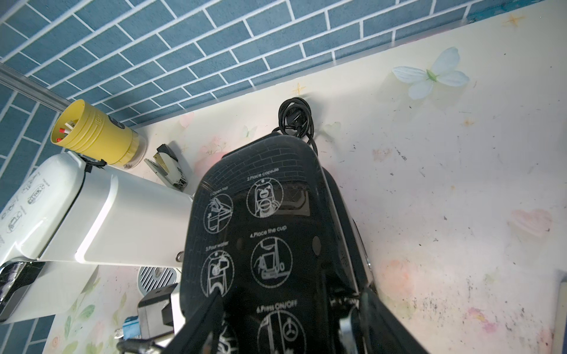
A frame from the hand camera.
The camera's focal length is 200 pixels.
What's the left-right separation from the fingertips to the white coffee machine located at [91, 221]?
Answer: 23.0 centimeters left.
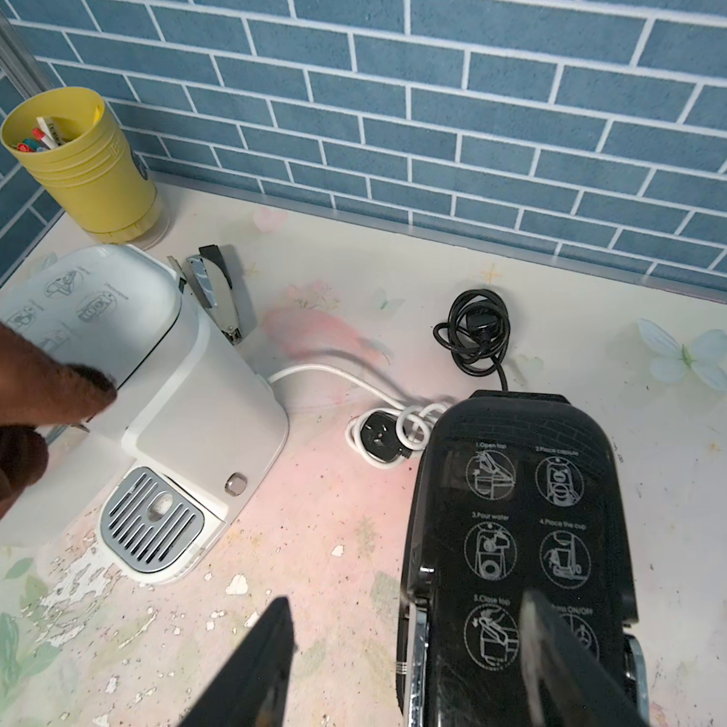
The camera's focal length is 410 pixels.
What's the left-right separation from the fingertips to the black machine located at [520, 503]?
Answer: 5.7 centimeters right.
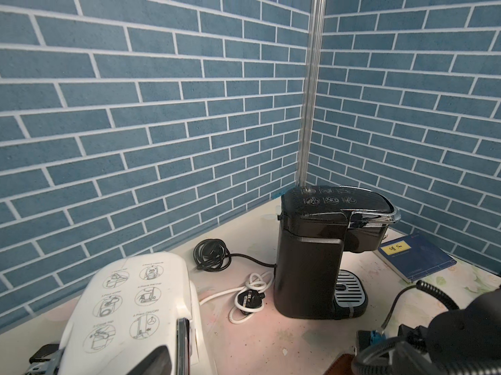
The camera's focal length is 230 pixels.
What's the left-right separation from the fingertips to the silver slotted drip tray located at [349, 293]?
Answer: 15.1 centimeters right.
